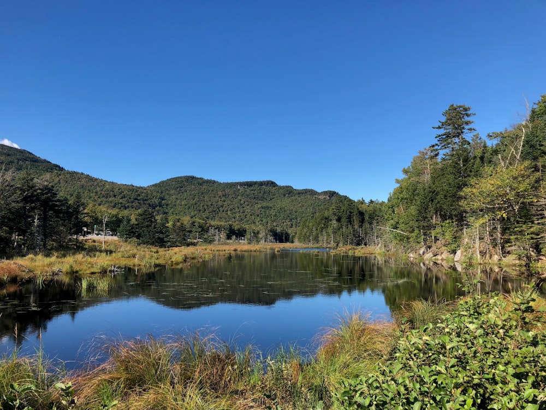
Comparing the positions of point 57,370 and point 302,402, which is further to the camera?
point 57,370

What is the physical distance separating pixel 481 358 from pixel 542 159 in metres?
34.4

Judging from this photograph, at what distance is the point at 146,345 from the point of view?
6566mm

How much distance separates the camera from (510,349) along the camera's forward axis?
121 inches

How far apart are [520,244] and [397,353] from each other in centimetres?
2895

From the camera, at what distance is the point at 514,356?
2.95 m

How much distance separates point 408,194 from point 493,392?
55.2 metres

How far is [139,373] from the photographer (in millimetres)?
5828

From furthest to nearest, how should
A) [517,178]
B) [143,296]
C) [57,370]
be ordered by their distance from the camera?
[517,178] > [143,296] > [57,370]

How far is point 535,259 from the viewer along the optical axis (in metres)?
26.6

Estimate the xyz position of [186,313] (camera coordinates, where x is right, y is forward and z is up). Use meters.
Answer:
(-3.75, 14.25, -4.70)

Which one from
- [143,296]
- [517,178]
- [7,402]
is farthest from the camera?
[517,178]

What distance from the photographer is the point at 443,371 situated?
2.63 metres

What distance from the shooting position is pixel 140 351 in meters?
6.32

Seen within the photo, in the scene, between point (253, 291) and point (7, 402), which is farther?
point (253, 291)

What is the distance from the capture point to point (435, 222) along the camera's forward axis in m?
42.3

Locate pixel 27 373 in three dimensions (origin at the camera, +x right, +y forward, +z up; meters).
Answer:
(-3.77, 5.03, -2.57)

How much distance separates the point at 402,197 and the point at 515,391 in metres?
59.6

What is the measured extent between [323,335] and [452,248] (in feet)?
117

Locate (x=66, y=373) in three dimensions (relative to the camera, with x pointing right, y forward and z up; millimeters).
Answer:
(-3790, 6043, -3087)

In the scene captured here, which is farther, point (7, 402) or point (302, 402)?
point (302, 402)

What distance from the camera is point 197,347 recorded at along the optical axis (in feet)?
22.1

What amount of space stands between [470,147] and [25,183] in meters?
61.1
